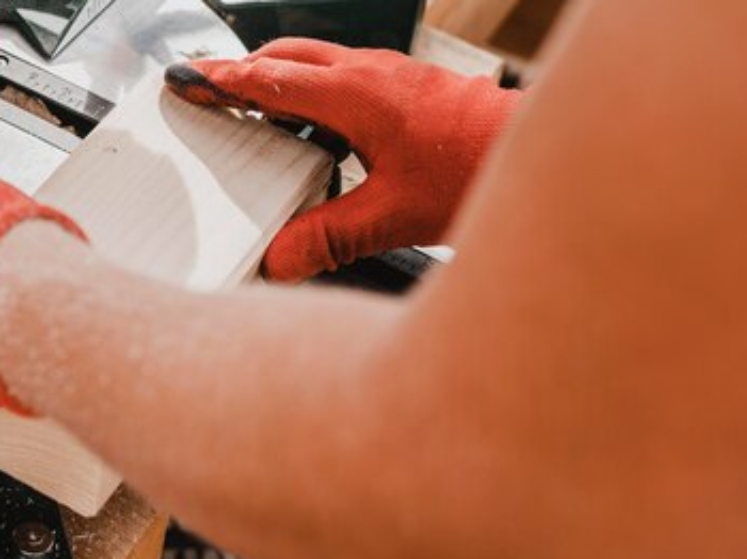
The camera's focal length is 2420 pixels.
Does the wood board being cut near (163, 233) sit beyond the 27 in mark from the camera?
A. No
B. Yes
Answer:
B. Yes
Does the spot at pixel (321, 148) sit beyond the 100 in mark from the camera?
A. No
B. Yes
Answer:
A. No
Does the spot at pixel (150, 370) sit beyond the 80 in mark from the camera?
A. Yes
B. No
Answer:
B. No
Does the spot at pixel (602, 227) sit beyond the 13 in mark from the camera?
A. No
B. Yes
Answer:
B. Yes
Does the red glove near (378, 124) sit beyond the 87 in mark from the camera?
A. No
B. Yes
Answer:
A. No
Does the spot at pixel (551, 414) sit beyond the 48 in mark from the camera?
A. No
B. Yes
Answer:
A. No
